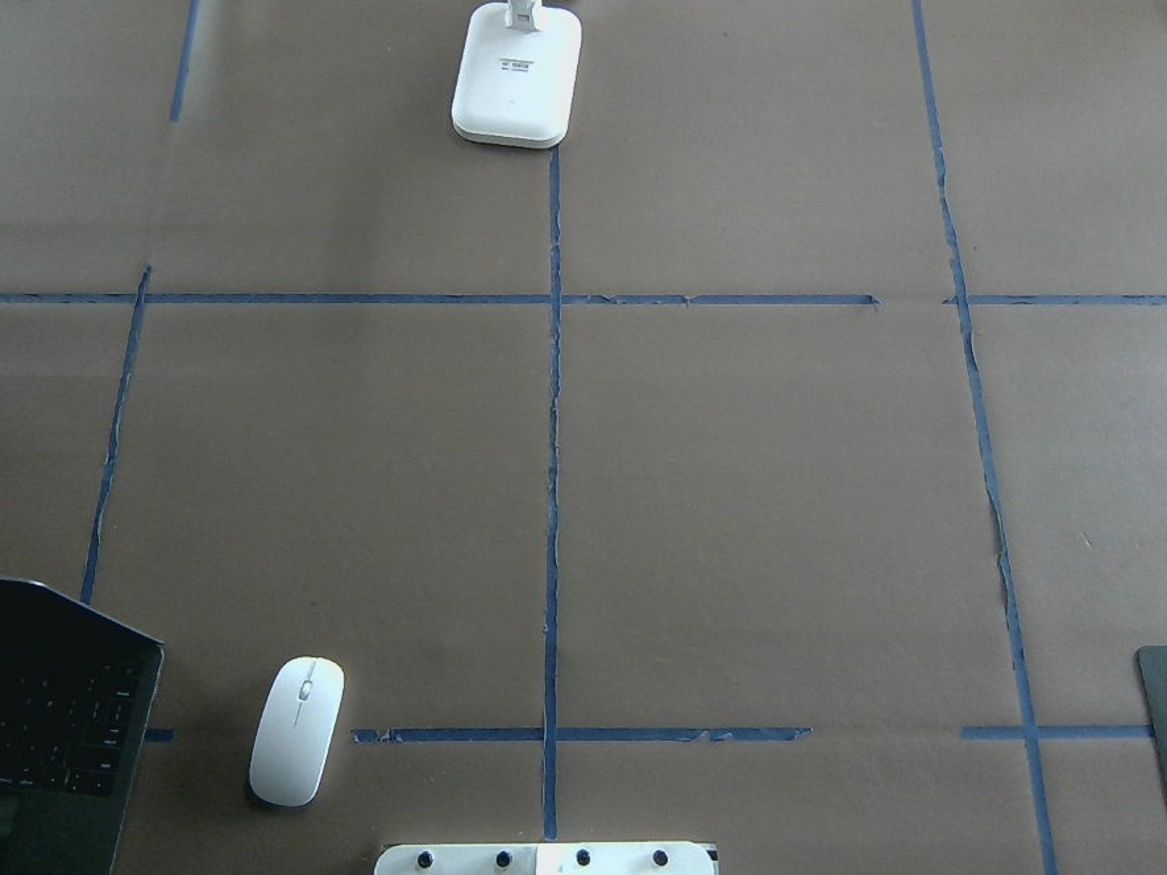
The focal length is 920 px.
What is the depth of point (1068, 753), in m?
0.758
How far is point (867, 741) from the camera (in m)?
0.758
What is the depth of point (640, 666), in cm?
77.9
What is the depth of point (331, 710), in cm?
74.0
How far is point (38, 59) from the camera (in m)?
0.994
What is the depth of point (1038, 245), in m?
0.925
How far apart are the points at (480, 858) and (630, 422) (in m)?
0.385
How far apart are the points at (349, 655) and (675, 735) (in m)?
0.280
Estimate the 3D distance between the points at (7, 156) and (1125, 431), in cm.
113.4
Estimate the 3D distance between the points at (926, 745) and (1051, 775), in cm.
10.2
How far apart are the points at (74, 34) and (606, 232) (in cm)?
63.2
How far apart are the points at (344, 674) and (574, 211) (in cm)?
49.3
